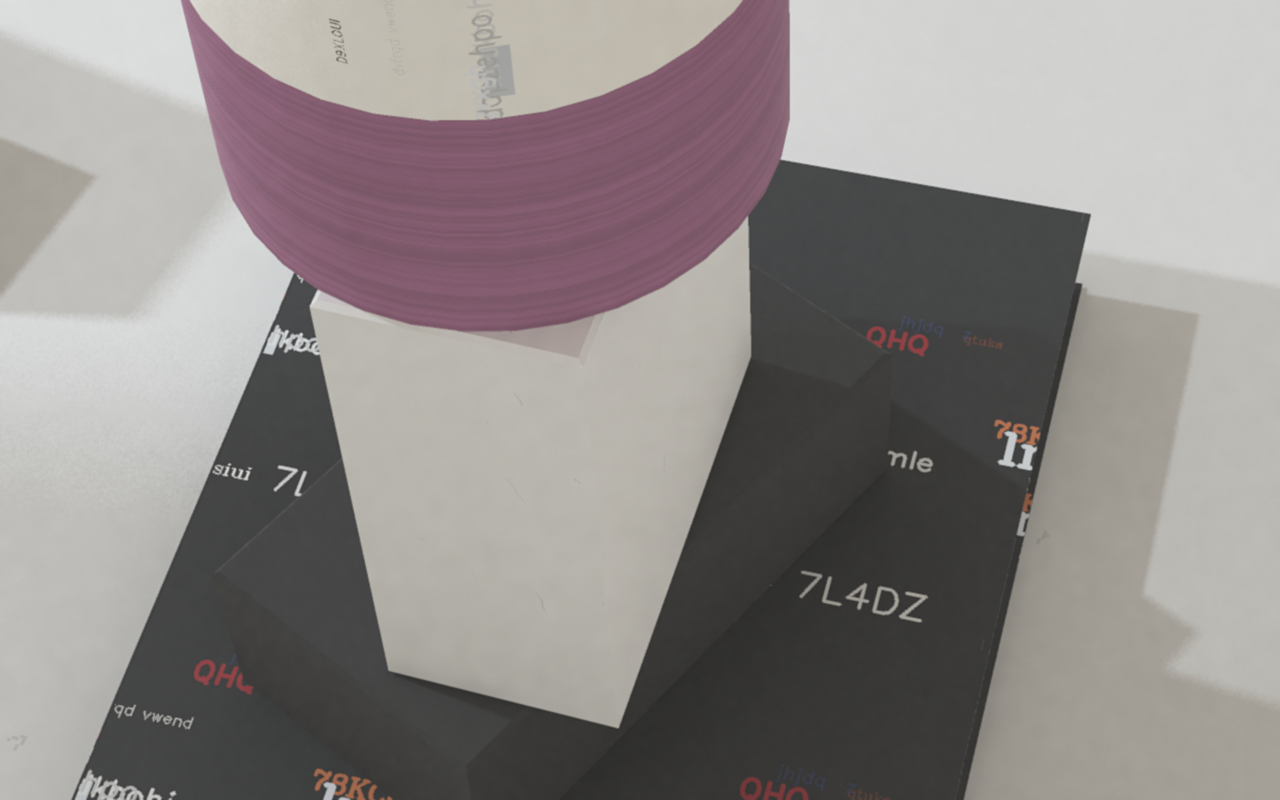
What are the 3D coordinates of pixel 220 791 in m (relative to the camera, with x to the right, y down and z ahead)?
(-0.067, 0.063, 0.480)

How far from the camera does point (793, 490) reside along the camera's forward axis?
1.582ft

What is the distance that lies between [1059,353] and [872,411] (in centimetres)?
7.1

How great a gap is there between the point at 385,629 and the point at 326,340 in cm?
7.1

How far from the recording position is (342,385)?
39.1 cm

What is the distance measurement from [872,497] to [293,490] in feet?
0.324

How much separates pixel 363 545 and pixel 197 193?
17.6 cm

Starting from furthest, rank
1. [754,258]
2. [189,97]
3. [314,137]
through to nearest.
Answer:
[189,97]
[754,258]
[314,137]

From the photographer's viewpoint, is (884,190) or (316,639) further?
(884,190)

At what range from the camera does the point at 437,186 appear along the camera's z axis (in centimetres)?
35.2

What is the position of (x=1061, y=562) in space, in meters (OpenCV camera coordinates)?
(0.074, 0.028, 0.523)

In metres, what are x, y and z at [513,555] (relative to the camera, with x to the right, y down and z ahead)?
(-0.017, 0.021, 0.413)

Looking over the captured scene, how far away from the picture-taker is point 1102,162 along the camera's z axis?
1.890 feet

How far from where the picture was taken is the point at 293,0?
332 mm

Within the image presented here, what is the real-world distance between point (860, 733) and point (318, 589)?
90 millimetres

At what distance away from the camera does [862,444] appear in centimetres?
49.5

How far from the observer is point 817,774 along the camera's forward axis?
47.7 cm

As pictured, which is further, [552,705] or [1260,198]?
[1260,198]

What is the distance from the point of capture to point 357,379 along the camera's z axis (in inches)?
15.31

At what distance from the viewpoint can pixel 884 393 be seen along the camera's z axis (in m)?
0.490

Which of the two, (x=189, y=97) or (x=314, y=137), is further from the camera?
(x=189, y=97)

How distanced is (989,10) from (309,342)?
161 millimetres

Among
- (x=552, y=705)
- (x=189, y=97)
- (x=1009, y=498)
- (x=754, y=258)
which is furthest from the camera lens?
(x=189, y=97)
